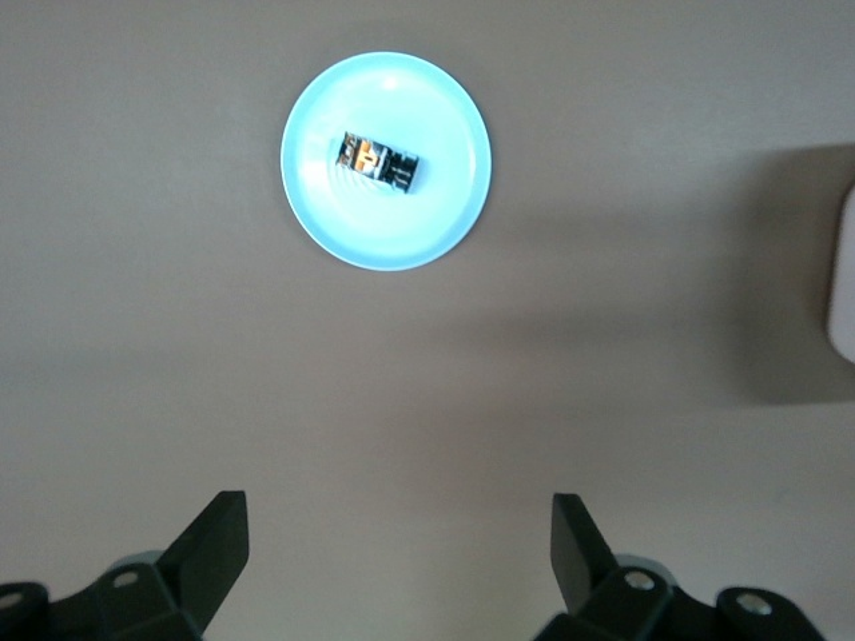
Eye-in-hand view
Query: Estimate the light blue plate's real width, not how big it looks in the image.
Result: 18.4 centimetres
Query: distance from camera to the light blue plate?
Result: 45.0 centimetres
